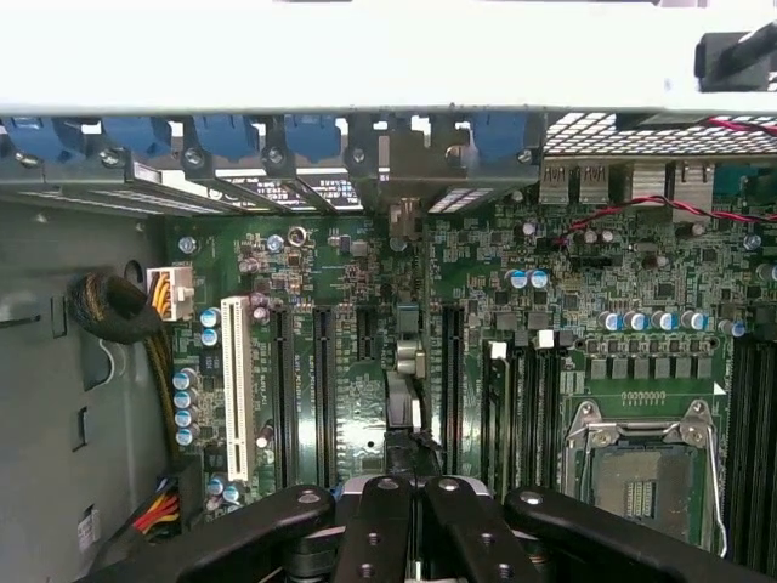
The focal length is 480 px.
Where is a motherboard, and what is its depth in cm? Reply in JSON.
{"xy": [562, 351], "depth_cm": 21.9}
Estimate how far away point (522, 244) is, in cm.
22.8
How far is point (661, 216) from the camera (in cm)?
20.5
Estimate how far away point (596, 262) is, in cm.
21.9
